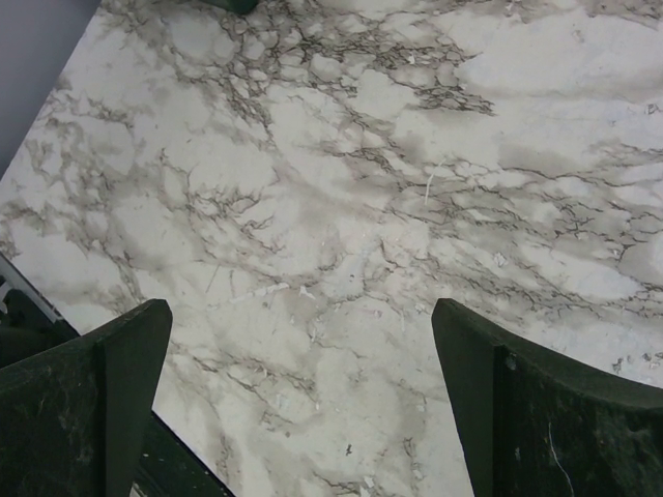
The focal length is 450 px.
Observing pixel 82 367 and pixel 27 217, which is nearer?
pixel 82 367

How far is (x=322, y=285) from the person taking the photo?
15.00 inches

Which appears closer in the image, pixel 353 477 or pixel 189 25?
pixel 353 477

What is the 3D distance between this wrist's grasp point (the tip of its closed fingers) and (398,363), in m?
0.215

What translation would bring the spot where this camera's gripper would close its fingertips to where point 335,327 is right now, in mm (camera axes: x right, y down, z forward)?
(14, 46, 220)

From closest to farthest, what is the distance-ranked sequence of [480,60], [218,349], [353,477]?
[353,477], [480,60], [218,349]

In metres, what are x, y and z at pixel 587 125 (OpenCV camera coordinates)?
(0.186, -0.089, 0.329)

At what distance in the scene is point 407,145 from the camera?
0.379 metres

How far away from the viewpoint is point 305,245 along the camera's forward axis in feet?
1.298

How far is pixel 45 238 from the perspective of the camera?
534mm

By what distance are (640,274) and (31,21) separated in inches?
28.77

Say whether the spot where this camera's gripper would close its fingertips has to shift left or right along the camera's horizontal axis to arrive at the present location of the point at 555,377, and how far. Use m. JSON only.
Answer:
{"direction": "right", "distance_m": 0.051}

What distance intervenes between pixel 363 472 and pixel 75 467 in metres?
0.286

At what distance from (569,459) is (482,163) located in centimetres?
30.9

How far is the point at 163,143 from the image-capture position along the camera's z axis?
49.0 centimetres

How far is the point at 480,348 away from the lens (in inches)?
4.26

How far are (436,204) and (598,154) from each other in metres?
0.117

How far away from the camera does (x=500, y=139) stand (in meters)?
0.351

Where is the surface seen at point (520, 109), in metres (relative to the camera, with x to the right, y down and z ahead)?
(0.146, -0.108, 0.350)

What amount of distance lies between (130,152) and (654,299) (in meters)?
0.510

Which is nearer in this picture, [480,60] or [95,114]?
[480,60]

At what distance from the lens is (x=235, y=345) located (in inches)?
15.79

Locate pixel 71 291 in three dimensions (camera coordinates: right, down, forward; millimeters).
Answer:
(-294, 49, 496)

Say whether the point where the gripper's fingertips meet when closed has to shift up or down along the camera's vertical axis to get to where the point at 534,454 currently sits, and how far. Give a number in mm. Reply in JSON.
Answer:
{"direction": "down", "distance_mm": 18}

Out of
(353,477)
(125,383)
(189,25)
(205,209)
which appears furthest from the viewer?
(189,25)

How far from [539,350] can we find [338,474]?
29.0 cm

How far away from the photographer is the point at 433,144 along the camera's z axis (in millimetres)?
371
